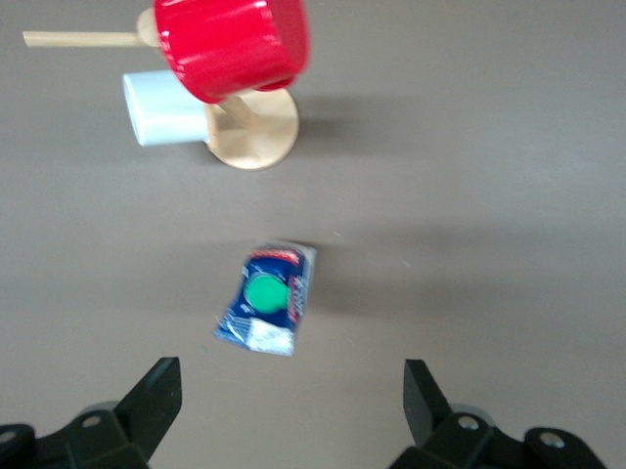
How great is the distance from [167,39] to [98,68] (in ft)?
1.237

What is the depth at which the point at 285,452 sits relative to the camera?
0.559 metres

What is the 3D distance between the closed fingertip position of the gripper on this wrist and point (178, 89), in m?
0.292

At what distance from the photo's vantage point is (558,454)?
0.298 ft

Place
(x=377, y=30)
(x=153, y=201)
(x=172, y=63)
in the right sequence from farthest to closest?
1. (x=153, y=201)
2. (x=377, y=30)
3. (x=172, y=63)

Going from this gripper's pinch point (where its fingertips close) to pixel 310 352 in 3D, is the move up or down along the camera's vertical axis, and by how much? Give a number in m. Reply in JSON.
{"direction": "down", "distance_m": 0.100}

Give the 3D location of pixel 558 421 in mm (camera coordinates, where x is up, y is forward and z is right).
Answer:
(-266, 545, 353)

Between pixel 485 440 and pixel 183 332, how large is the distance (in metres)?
0.506

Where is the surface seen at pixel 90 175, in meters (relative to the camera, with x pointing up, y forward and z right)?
(0.087, 0.514, -0.309)

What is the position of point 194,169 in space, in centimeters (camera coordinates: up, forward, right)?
(9.4, 51.1, -16.5)

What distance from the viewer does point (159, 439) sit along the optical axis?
5.10 inches

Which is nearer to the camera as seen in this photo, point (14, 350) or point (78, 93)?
point (78, 93)

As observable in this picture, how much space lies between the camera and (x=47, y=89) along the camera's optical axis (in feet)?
1.646

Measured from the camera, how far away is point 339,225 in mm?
517

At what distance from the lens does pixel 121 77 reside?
49.8 cm

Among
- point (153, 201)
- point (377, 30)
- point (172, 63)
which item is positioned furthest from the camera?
point (153, 201)

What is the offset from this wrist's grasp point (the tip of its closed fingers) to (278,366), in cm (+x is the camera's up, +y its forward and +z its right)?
(-12.2, 37.9, -4.4)

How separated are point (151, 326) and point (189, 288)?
0.264 feet

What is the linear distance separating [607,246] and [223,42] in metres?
0.558

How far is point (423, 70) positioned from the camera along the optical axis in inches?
19.34

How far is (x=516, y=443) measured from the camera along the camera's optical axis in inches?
4.12

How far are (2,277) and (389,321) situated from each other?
0.552 meters

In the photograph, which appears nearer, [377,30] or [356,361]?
[377,30]

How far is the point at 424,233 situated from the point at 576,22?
327mm

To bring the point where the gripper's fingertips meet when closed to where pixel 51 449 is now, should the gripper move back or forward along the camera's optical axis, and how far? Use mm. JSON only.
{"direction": "back", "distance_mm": 65}

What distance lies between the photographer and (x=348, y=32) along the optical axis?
0.487m

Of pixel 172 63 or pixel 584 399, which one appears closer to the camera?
pixel 172 63
